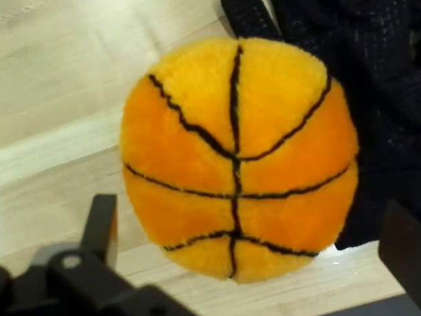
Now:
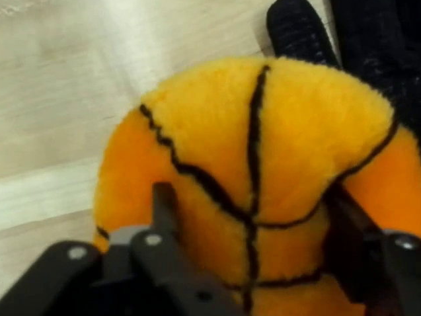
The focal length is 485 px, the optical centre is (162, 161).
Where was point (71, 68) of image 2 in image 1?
[77, 47]
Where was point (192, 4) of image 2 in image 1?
out of view
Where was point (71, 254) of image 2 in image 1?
on the gripper
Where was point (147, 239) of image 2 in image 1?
on the gripper
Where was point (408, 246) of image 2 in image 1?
on the gripper
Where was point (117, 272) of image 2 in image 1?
on the gripper
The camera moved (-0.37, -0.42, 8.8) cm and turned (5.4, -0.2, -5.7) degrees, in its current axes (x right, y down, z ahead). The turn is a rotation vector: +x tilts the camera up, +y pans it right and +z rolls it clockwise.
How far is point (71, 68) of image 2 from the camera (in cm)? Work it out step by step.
Match in image 1: (77, 47)
Lens distortion: small
With the camera's turn undone = (77, 47) rotated by (-5.4, 0.2, 5.7) degrees = (90, 87)
Parallax in x = 90 − 71 = 19 px
Pixels from centre = 90 − 162 = -72 px
Depth = (focal length × move right − pixels from centre × move ahead) ÷ parallax = (485 × (-0.37) − (-72) × 8.8) ÷ 19 = (-179.45 − (-633.6)) ÷ 19 = 454.15 ÷ 19 = 23.9 cm
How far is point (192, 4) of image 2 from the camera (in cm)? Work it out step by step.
Match in image 1: out of view, so can't triangulate
Depth by eye ≈ 23.0 cm
